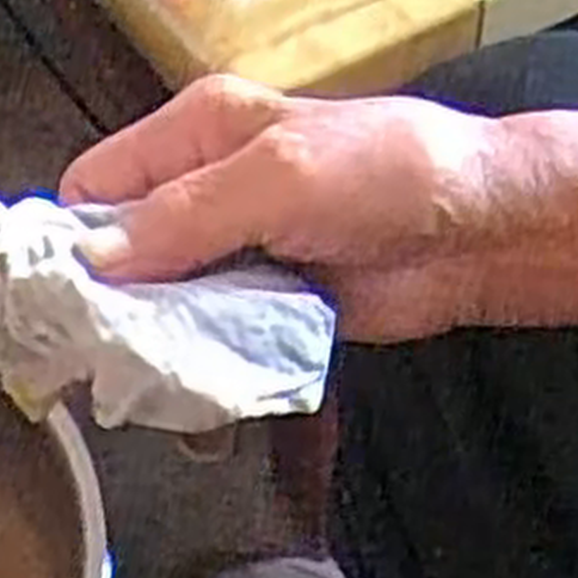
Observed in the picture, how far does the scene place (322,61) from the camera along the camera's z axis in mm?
521

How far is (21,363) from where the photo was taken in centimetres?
39.4

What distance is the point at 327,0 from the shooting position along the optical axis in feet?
1.76

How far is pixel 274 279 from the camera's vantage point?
0.40 metres

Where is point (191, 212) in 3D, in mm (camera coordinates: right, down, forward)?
(-28, -22, 385)

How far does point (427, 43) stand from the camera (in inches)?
20.96

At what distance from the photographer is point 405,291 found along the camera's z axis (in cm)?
41.6

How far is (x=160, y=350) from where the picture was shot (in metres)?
0.37

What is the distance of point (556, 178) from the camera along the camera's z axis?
15.96 inches

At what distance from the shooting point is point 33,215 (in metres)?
0.39

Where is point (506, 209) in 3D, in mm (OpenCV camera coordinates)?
(64, -24, 402)

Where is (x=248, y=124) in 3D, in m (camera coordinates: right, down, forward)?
(-0.012, -0.049, 0.404)
